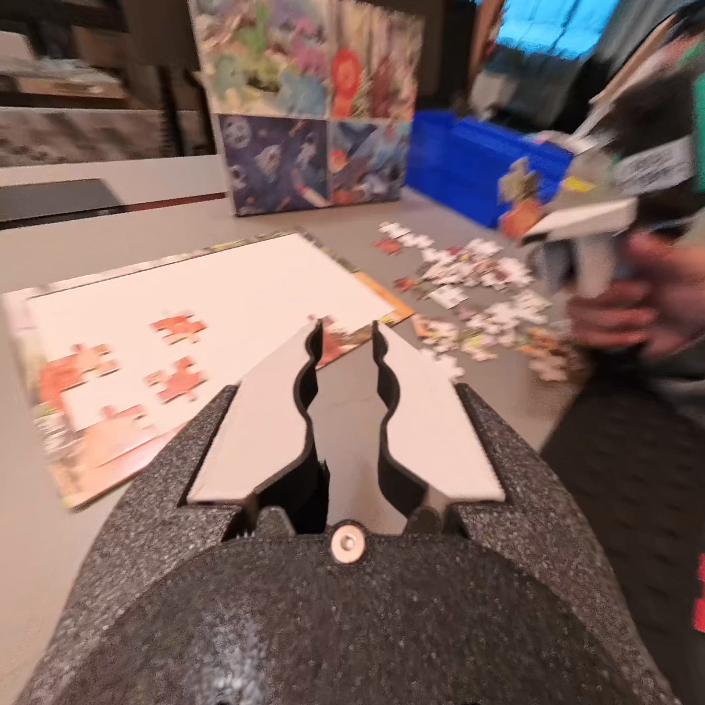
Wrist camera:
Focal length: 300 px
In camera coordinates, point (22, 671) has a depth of 4.7 inches.
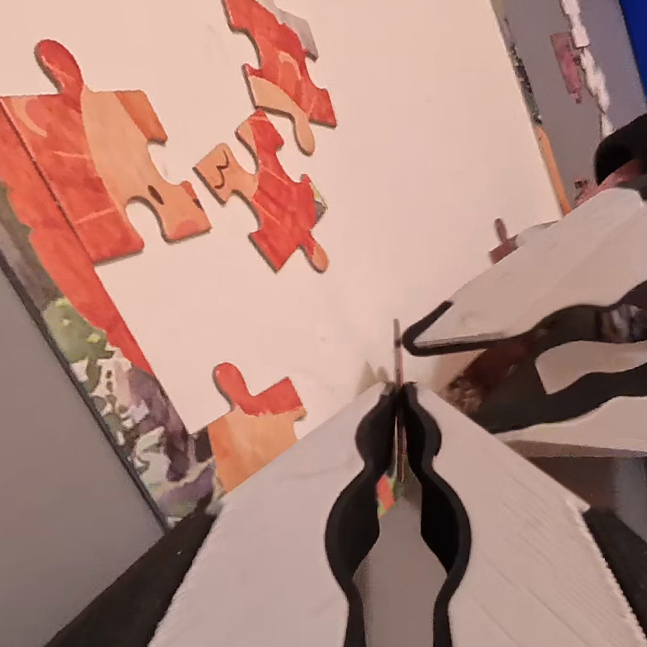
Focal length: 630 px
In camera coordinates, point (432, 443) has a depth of 4.4 inches.
